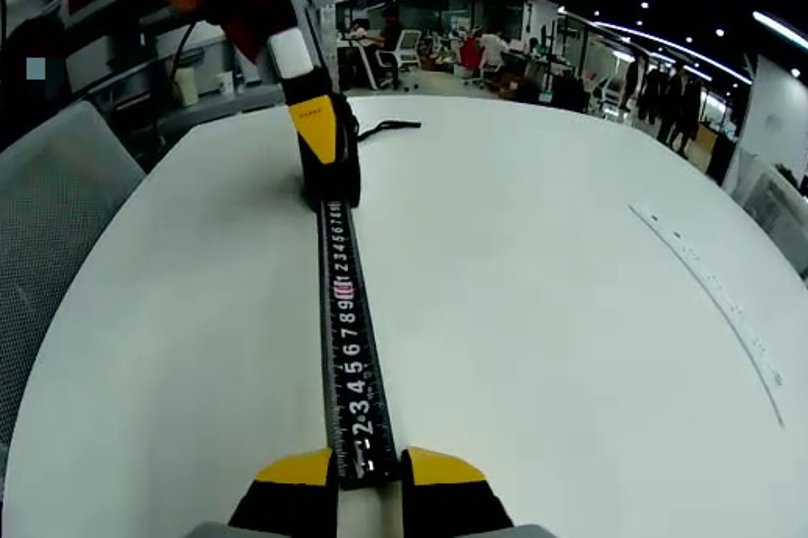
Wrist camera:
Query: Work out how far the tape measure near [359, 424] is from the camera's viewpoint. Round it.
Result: About 0.12m
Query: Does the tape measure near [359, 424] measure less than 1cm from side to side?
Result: No
